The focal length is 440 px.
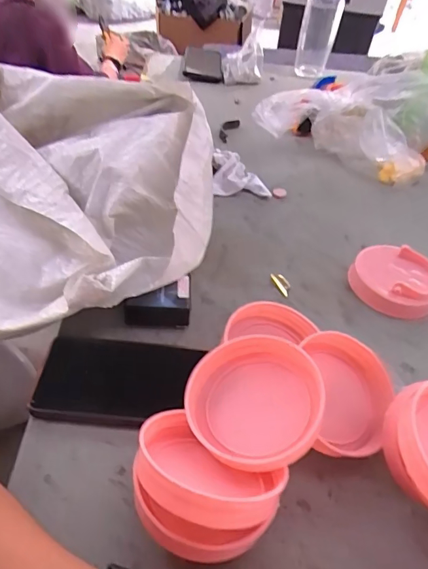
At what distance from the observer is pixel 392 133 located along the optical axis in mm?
653

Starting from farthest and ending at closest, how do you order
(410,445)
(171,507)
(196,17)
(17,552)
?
(196,17)
(410,445)
(171,507)
(17,552)

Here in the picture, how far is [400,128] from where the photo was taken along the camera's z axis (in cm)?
66.6

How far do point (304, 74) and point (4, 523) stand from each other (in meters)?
0.938

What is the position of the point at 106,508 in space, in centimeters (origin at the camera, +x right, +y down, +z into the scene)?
(-7.5, 15.7, 30.0)

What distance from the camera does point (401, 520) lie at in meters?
0.321

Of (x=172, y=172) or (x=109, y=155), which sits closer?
(x=109, y=155)

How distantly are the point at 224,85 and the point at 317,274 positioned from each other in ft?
1.776

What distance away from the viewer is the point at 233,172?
1.983ft

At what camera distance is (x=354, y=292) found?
0.479 metres

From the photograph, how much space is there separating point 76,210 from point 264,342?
0.261 m

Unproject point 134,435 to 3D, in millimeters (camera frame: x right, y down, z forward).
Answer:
(-63, 119, 341)

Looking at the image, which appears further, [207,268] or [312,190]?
[312,190]

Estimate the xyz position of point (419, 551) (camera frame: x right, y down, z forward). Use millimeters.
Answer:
(145, 188, 308)

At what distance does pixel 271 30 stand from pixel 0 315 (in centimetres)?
253.4

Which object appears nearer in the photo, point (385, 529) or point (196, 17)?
point (385, 529)

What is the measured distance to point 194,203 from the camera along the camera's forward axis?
493 mm

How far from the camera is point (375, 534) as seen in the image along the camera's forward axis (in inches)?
12.37

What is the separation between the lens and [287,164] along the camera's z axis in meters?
0.672

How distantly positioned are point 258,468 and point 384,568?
0.114 m

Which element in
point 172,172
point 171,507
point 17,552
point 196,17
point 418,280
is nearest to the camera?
point 17,552

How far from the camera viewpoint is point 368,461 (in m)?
0.342

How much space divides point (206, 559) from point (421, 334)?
30.3 cm
